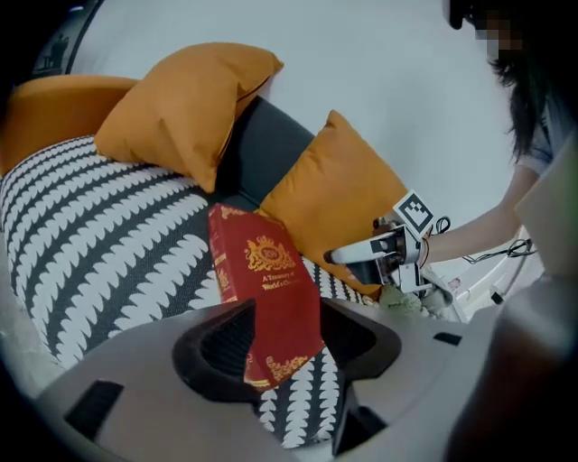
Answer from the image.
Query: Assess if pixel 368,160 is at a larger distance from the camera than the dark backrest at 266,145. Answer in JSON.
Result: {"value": false}
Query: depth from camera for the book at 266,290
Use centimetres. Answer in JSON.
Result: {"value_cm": 18.9}
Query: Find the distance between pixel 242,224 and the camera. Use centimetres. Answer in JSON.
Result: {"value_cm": 23.3}
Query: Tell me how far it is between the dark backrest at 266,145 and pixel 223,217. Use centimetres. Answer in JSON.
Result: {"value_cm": 29.2}
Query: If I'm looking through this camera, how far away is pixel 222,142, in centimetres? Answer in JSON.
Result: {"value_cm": 22.5}
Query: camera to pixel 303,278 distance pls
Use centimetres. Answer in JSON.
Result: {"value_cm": 26.3}
